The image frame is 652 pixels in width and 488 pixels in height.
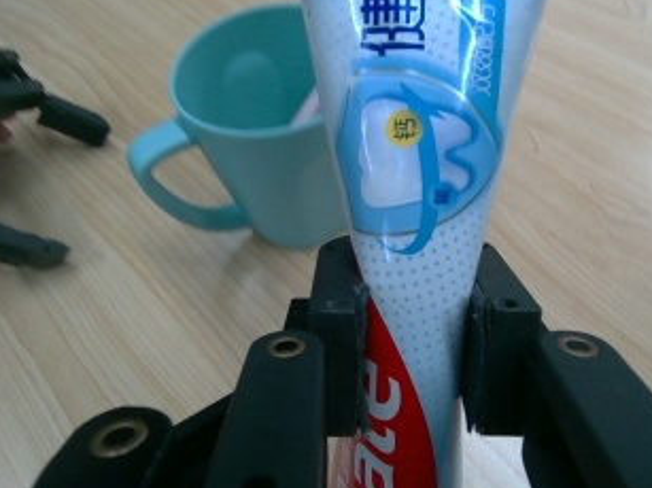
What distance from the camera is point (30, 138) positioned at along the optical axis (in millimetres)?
344

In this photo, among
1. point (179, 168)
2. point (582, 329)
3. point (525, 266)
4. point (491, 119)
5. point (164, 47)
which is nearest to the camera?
point (491, 119)

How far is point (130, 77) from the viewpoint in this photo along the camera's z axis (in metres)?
0.367

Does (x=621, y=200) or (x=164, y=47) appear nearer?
(x=621, y=200)

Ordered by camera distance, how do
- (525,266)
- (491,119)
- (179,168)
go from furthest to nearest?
1. (179,168)
2. (525,266)
3. (491,119)

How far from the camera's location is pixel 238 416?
56 millimetres

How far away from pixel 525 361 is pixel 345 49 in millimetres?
57

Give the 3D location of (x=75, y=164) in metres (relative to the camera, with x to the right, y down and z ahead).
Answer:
(-0.169, -0.054, 0.326)

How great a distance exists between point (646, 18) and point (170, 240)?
0.387 m

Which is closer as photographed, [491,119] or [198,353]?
[491,119]

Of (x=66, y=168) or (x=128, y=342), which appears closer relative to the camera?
(x=128, y=342)

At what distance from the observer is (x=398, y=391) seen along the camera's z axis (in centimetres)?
8.0

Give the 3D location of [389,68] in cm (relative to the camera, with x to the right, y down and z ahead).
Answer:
(1.0, -2.7, 7.0)

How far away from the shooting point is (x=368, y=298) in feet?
0.262

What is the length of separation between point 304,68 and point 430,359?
0.203 m

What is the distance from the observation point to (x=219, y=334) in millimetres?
247

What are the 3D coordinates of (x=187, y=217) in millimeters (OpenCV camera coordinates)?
(-68, -13, 236)

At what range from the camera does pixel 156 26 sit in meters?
0.399

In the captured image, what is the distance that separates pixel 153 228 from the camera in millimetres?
289

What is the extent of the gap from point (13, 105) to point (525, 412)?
0.332 metres

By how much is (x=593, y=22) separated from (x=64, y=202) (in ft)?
1.327

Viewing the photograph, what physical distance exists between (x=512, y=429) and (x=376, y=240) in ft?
0.130

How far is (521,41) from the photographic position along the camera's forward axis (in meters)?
0.069
